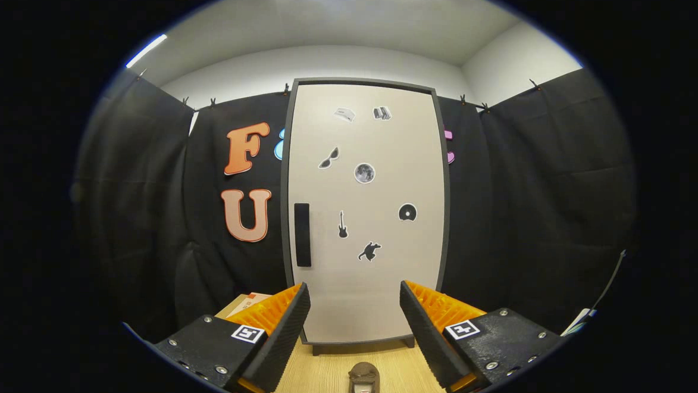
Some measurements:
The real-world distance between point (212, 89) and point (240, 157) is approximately 31.0 inches.
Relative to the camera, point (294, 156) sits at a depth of 15.2 inches.
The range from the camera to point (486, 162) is 39.7 inches.
